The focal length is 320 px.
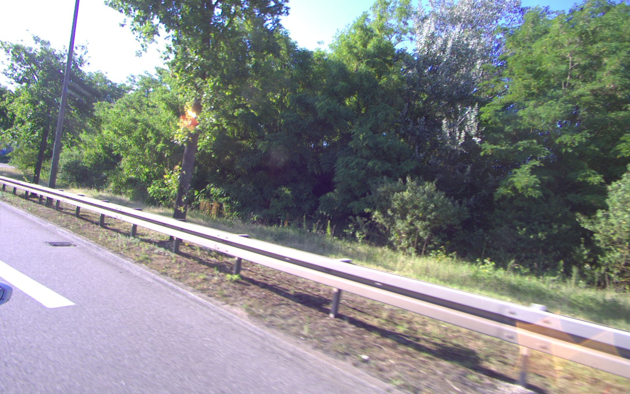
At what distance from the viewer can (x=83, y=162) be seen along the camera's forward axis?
87.4 feet

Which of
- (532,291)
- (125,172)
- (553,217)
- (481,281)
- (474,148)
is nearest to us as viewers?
(532,291)

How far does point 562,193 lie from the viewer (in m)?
13.1

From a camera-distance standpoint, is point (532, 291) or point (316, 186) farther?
point (316, 186)

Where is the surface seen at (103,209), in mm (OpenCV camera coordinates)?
(-5384, 102, 8177)

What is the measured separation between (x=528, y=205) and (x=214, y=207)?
42.7ft

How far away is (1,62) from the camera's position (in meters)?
13.4

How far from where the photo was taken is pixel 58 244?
709cm

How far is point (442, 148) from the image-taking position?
12053mm

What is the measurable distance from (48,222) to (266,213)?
27.4ft

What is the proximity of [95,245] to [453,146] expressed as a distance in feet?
36.4

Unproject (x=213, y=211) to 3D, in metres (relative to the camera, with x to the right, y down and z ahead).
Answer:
(-4.96, 0.26, 15.62)

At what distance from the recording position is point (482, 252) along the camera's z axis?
12.2 metres

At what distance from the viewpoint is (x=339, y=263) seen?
792 centimetres

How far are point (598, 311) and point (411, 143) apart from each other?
957cm

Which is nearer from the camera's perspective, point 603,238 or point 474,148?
point 603,238

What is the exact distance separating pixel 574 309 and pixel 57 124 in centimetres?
1933

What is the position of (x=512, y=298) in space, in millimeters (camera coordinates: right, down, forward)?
(3885, 1774, 6434)

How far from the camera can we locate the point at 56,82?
1319cm

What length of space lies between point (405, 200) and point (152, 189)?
15.7 m

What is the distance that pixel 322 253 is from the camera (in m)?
9.04

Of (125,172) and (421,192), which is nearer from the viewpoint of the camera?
(421,192)

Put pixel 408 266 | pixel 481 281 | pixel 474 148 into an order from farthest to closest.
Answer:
pixel 474 148 → pixel 408 266 → pixel 481 281
